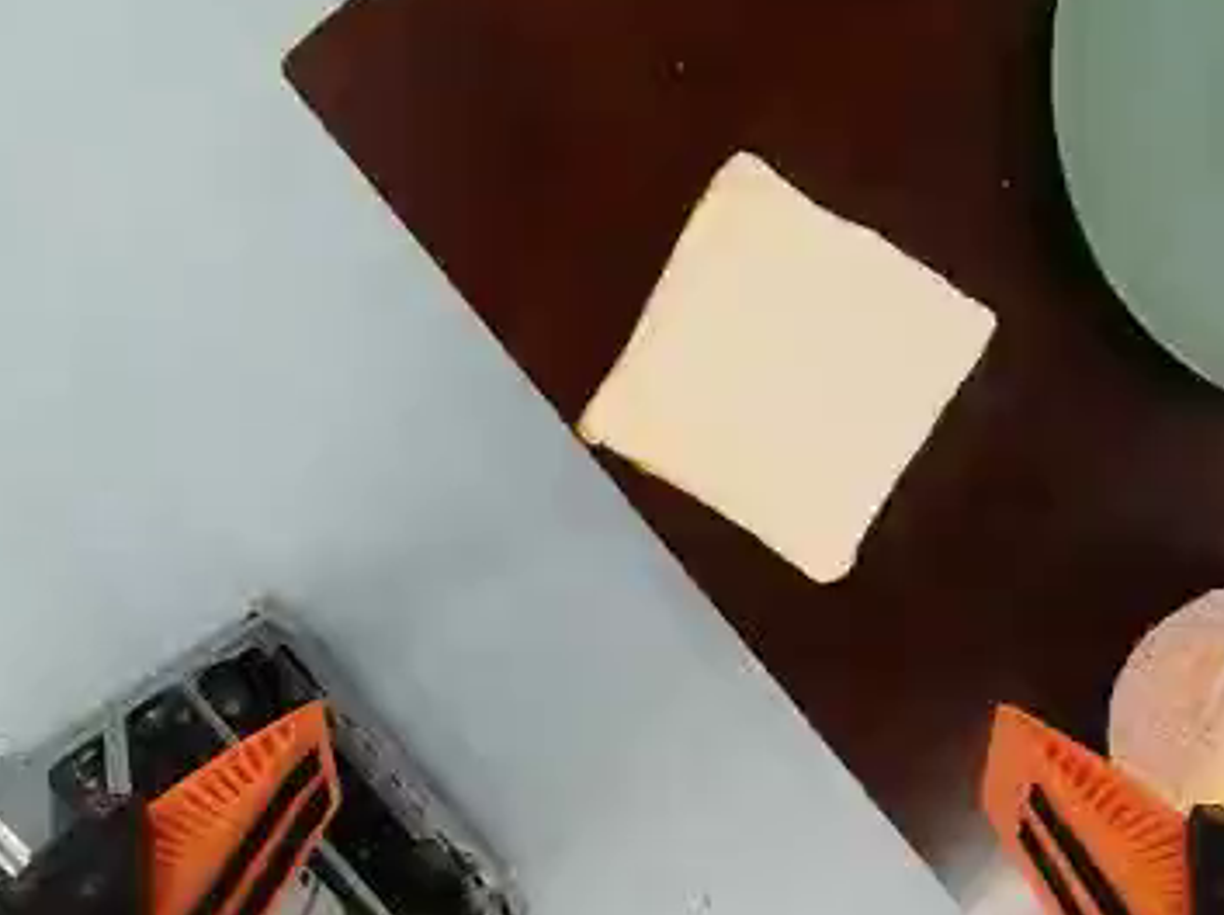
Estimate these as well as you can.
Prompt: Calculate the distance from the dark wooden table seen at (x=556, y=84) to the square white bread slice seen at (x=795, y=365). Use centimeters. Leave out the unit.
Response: 13

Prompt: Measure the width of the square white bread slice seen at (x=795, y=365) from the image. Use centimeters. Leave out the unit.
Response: 11

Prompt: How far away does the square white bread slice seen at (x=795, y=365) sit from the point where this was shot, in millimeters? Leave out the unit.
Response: 290

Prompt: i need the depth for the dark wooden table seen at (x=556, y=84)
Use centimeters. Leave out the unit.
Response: 29

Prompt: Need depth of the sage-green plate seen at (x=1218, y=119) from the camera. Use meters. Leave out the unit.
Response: 0.29

